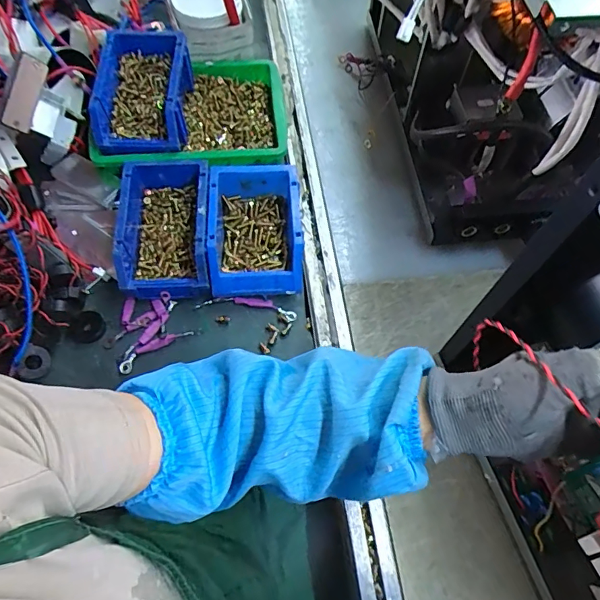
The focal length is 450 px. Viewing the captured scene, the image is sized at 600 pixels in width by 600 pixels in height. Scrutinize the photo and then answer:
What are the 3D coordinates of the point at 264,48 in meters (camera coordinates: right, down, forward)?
(-0.062, -0.437, 0.790)

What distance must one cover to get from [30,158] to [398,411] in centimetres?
57.5

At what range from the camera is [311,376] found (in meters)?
0.34

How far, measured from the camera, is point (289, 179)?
1.815 feet

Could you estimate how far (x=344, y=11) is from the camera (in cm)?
86.9

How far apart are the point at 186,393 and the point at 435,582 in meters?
0.33

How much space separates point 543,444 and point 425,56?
0.52 m

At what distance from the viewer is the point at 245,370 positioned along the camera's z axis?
342mm

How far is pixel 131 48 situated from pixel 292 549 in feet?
2.25

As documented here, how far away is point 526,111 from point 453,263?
22.5 centimetres

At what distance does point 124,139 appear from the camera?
571 mm

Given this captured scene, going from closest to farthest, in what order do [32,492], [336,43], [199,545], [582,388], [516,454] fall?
[32,492]
[582,388]
[516,454]
[199,545]
[336,43]

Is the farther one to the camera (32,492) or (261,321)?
(261,321)

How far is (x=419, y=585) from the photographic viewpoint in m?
0.45

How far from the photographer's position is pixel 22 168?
0.55 meters

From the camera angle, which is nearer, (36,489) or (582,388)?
(36,489)

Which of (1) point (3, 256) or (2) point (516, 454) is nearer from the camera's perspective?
(2) point (516, 454)

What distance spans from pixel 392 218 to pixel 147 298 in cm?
35.1

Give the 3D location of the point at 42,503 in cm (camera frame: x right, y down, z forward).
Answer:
(-13.1, 10.4, 23.1)

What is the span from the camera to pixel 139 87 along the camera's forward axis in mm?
606

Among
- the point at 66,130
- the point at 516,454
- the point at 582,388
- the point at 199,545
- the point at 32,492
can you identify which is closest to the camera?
the point at 32,492

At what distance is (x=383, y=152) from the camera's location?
691 mm

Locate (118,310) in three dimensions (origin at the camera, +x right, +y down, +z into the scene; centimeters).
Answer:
(-21.7, 1.3, 54.5)
